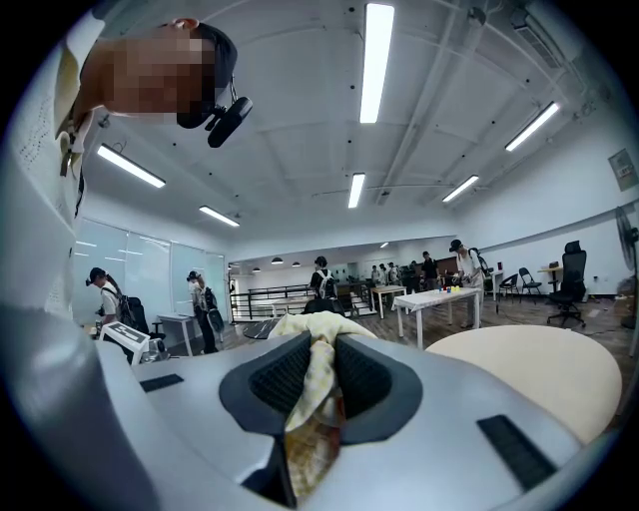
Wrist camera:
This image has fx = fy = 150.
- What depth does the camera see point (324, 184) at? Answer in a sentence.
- I'd say 4.29 metres.
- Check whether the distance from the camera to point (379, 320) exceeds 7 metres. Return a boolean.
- false
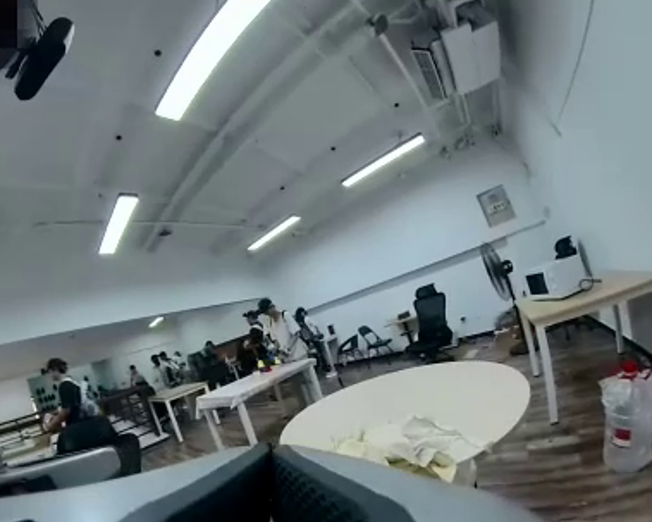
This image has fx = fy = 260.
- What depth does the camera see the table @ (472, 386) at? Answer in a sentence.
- I'd say 1.06 metres.
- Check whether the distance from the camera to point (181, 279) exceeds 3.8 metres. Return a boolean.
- true
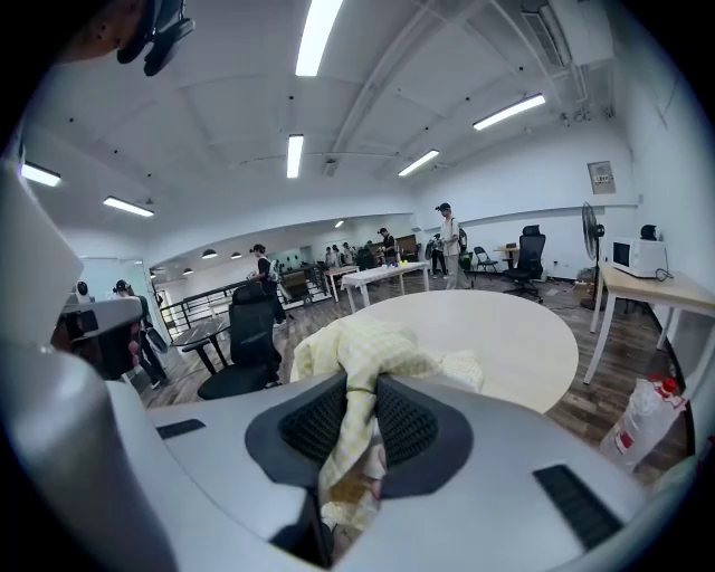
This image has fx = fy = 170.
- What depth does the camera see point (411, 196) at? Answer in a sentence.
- I'd say 6.27 metres.
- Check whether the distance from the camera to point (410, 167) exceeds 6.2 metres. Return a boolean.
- false
